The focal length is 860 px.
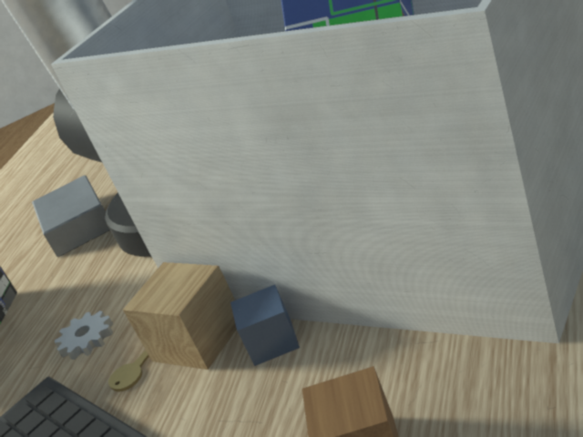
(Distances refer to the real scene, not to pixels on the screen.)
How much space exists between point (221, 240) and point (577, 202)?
241 millimetres

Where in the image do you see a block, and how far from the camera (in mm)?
(71,216), 814 mm

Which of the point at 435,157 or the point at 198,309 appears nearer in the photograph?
the point at 435,157

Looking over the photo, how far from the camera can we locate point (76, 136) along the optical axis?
731 mm

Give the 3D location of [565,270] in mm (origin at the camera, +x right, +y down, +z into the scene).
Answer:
(169, 32, 531)

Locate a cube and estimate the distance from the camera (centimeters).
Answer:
[183, 314], 58.6 centimeters

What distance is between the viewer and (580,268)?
562 millimetres

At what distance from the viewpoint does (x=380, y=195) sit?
20.12 inches

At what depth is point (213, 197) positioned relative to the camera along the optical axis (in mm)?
580

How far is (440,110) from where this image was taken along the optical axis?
454 mm

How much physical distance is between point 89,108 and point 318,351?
227 mm

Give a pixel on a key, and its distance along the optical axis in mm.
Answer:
(127, 374), 631 mm

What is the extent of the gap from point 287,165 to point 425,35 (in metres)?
0.14

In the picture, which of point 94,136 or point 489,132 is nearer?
point 489,132

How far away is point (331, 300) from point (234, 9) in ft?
0.91

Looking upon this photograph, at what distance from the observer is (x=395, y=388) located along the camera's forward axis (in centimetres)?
53.5

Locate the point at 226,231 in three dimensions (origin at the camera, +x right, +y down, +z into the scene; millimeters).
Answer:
(-45, 9, 597)

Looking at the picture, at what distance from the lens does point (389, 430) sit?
18.10 inches

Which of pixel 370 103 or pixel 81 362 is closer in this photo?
pixel 370 103

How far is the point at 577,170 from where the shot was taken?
55.3 cm
